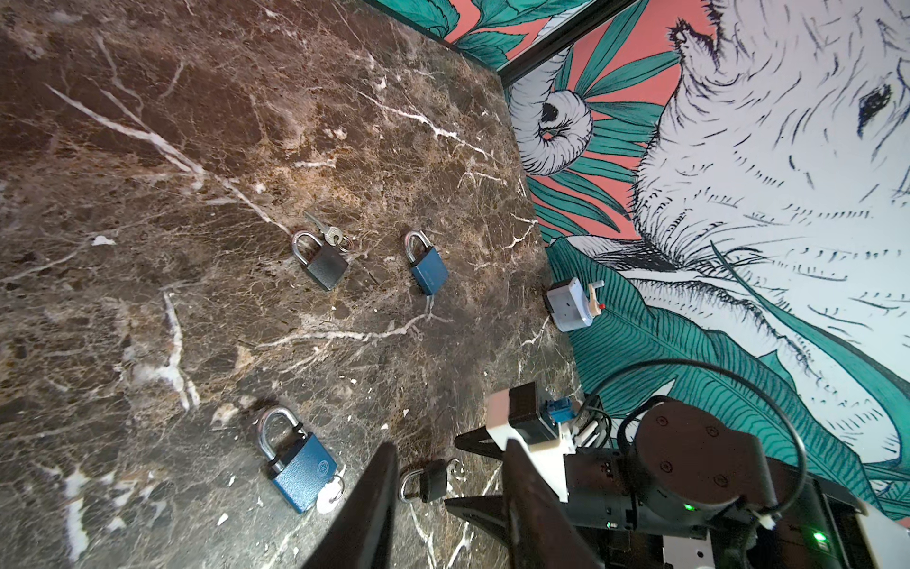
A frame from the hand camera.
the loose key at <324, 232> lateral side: left
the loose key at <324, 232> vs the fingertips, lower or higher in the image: higher
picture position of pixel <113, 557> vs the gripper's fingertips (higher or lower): lower
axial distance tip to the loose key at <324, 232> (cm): 22.0
